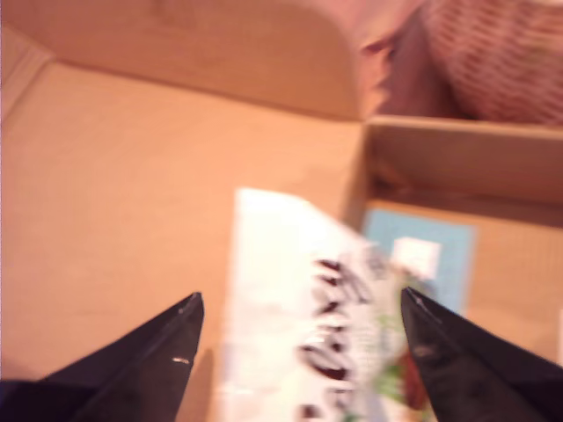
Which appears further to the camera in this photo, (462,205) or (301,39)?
(462,205)

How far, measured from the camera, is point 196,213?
203mm

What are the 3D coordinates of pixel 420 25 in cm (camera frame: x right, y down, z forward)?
(10.6, -15.2, 31.9)

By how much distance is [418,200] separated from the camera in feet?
0.84

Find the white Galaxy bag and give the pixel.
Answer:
[303, 326]

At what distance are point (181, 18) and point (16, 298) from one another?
0.16 metres

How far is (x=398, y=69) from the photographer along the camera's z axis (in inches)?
12.13

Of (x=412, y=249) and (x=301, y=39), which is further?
(x=412, y=249)

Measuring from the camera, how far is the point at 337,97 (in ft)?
0.65

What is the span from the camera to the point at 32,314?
0.619ft

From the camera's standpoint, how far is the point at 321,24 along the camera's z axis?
0.17 m

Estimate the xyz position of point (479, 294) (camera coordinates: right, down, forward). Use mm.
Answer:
(107, 44, 222)

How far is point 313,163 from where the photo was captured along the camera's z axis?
20.9 centimetres

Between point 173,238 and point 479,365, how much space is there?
150mm

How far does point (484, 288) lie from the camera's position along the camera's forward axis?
0.732 feet

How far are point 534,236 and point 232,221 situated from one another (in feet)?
0.56

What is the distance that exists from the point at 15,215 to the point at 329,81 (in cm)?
17.7
